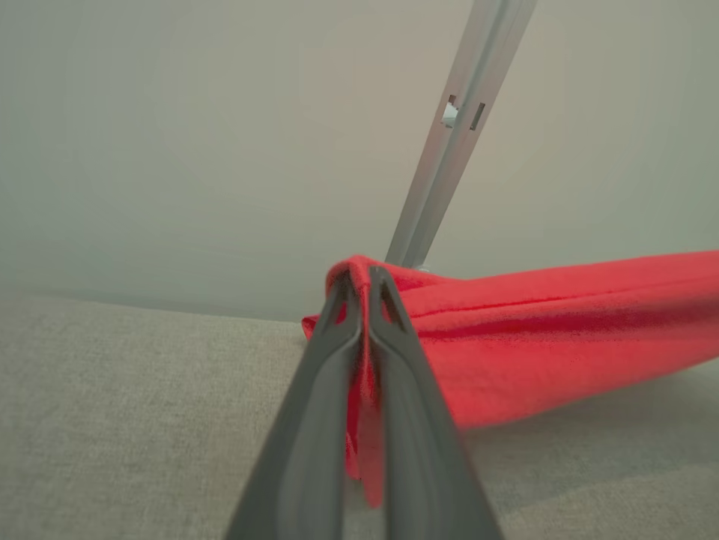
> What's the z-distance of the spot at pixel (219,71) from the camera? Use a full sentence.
The distance between the lens and the spot at pixel (219,71) is 414 mm.
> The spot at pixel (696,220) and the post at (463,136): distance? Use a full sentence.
The post at (463,136) lies at a distance from the spot at pixel (696,220) of about 481 mm.
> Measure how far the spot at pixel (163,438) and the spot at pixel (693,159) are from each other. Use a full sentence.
The actual distance between the spot at pixel (163,438) and the spot at pixel (693,159) is close to 774 mm.
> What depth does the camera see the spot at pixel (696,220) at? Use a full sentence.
The scene depth at the spot at pixel (696,220) is 633 mm.
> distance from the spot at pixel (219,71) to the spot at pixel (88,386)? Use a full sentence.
The distance separating the spot at pixel (219,71) and the spot at pixel (88,386) is roughly 385 mm.
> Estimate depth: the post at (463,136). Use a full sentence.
The camera's distance to the post at (463,136) comes out to 502 mm.
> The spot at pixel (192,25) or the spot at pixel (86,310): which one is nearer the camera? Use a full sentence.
Between the spot at pixel (192,25) and the spot at pixel (86,310), the one more in the foreground is the spot at pixel (86,310).
